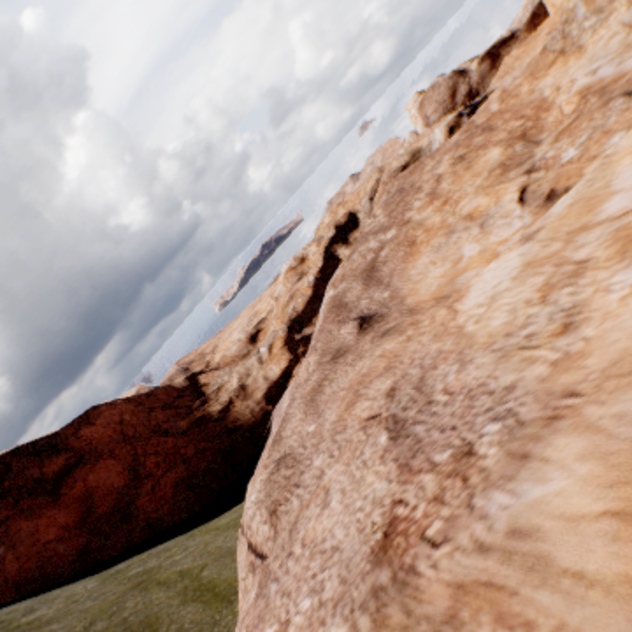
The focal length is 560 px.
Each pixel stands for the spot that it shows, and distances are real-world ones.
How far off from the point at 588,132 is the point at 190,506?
21.1 metres

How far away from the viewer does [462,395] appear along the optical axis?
29.8ft

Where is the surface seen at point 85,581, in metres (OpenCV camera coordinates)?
(-8.25, 9.50, 18.10)

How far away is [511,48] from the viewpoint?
2435 inches

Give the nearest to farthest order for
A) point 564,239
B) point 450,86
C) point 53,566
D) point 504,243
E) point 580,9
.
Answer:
point 564,239 < point 504,243 < point 53,566 < point 580,9 < point 450,86

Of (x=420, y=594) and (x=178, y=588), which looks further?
(x=178, y=588)

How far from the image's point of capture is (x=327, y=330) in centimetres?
2022

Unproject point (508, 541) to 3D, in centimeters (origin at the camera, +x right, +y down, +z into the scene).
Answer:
(193, 232, 559)

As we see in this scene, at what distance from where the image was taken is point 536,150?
21298 mm

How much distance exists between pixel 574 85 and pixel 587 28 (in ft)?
13.3

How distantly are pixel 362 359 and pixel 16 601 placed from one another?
15923 mm

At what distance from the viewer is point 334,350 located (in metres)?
18.6

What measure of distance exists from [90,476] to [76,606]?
36.0 ft

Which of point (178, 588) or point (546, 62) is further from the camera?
point (546, 62)

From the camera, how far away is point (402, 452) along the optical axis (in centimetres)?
882

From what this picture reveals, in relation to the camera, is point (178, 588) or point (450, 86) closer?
point (178, 588)

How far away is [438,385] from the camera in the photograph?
1006cm

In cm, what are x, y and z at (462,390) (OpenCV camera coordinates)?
(233, 128, 925)

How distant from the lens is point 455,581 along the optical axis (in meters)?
5.44

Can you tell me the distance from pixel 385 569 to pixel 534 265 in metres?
6.80

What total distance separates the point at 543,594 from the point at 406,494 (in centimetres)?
291

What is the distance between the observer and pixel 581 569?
483 centimetres

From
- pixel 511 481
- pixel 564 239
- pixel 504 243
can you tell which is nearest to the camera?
pixel 511 481
